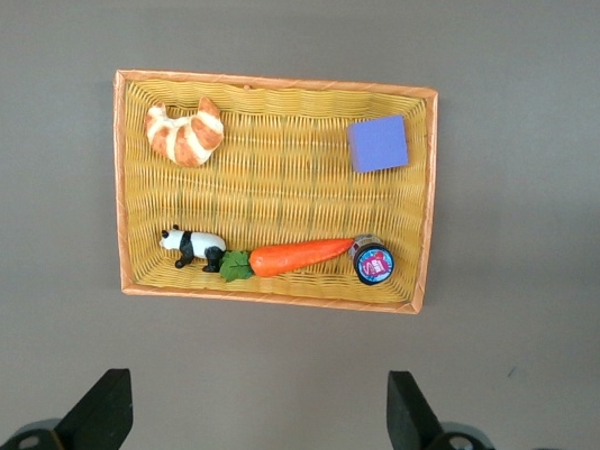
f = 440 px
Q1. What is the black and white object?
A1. It is a toy panda figure.

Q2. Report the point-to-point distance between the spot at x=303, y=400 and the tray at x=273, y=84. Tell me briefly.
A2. approx 450 mm

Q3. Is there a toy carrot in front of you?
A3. Yes, there is a toy carrot.

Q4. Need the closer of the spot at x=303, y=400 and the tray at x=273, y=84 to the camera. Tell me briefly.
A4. It looks like the tray at x=273, y=84 is nearer.

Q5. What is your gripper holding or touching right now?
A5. Nothing.

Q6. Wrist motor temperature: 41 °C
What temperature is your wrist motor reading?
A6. My wrist motor is reading 41 °C.

